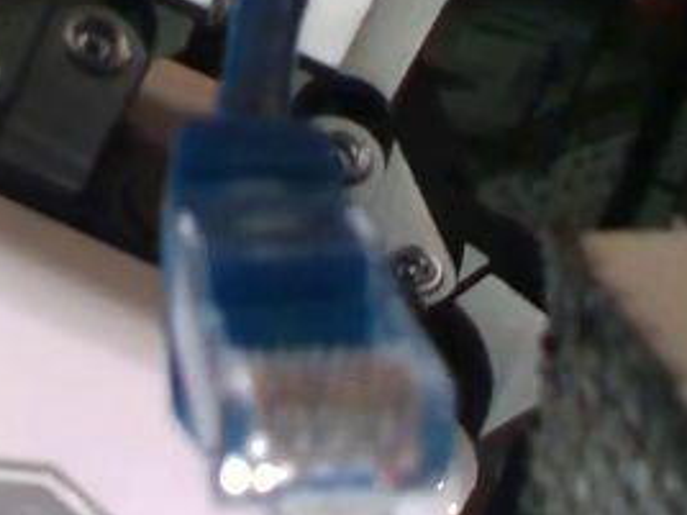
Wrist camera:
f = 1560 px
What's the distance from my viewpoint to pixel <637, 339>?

About 110 millimeters.

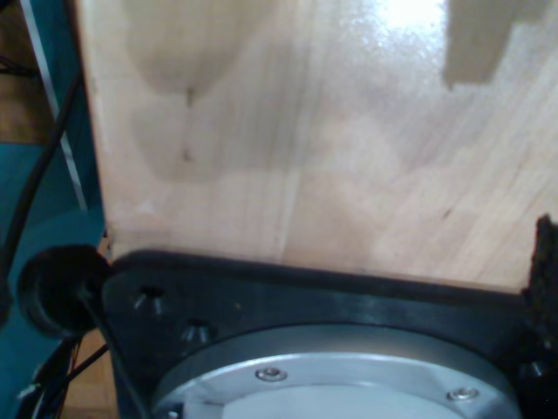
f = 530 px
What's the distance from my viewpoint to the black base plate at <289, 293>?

About 128 millimeters.

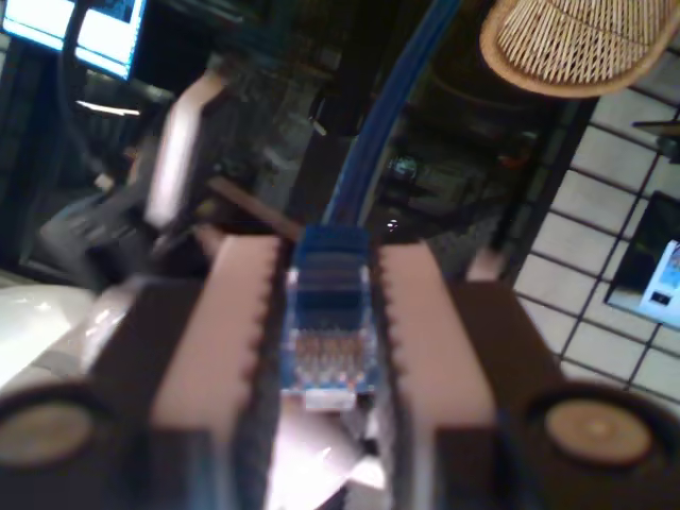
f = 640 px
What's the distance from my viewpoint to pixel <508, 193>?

About 2627 millimeters.

